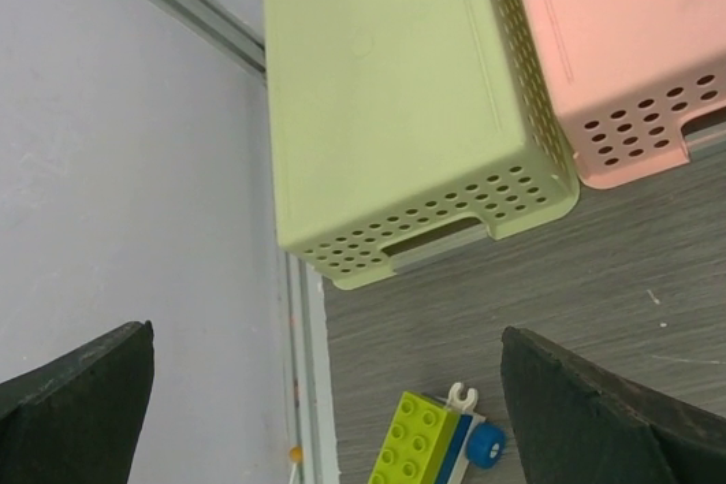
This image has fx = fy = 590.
Right now, the pink basket seen at <684, 21> is 28 centimeters from the gripper tips.
